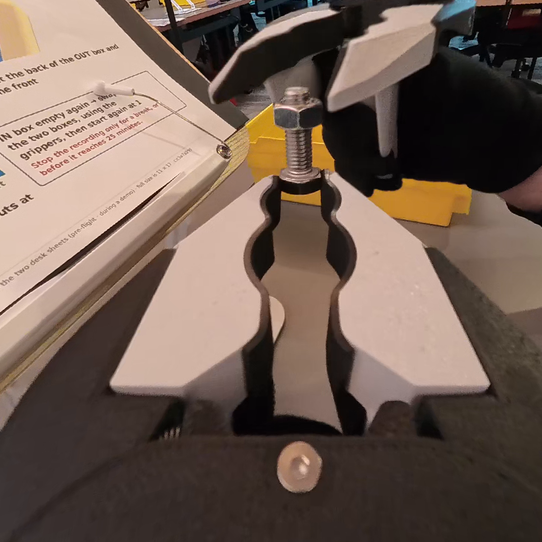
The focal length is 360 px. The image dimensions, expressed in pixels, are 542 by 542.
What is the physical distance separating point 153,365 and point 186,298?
1.6 centimetres

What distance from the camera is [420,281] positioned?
8.3 cm

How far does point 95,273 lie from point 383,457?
16.4cm

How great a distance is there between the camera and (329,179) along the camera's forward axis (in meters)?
0.120

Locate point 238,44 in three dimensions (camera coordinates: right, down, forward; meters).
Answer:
(-0.308, -2.181, 3.210)

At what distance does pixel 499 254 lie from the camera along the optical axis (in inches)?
15.09

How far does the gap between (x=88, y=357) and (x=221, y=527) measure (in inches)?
1.57

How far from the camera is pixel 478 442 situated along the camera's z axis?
0.189 ft

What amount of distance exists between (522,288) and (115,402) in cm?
39.5

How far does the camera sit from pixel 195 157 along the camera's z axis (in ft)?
0.836

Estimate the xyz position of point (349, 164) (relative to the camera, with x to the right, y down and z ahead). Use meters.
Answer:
(0.046, -0.064, 0.201)

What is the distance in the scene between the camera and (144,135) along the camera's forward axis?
0.244 meters

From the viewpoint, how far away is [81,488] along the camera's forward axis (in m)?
0.055

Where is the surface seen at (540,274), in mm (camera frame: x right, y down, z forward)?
(279, 1, 356)

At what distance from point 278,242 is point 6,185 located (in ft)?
0.981

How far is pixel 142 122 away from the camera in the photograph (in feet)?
0.813

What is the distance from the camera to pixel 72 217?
201 millimetres
